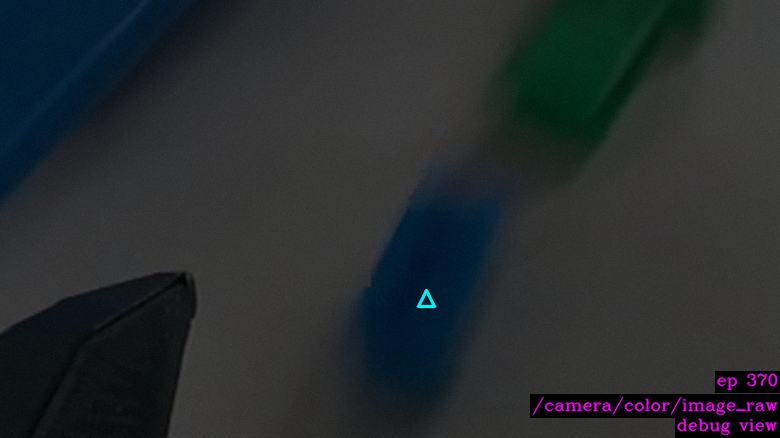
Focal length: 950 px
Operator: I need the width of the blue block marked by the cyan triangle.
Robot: Best guess: 1.8 cm.
